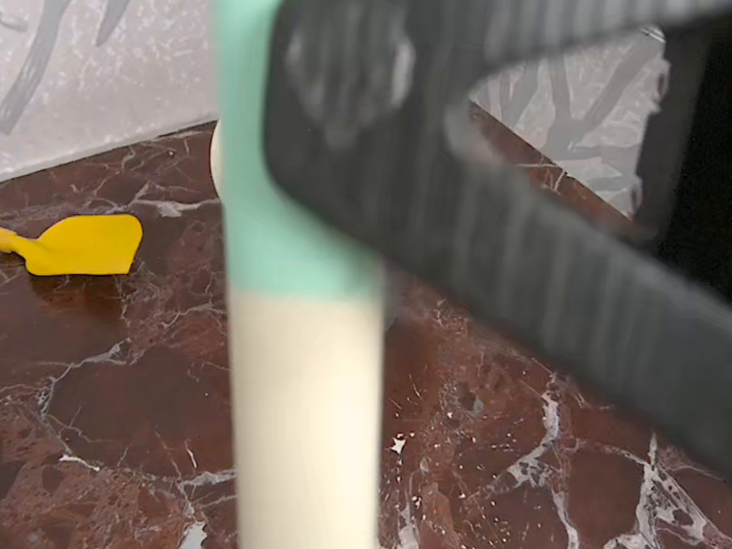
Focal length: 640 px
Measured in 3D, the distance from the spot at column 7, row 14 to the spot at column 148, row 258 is 0.23m.
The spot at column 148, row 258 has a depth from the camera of 0.55m.
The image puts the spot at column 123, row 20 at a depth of 0.60m.
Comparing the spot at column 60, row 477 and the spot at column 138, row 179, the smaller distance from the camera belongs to the spot at column 60, row 477.
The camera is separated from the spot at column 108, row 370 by 0.47m.
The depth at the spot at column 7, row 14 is 0.52m.
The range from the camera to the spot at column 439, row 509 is 0.46m.
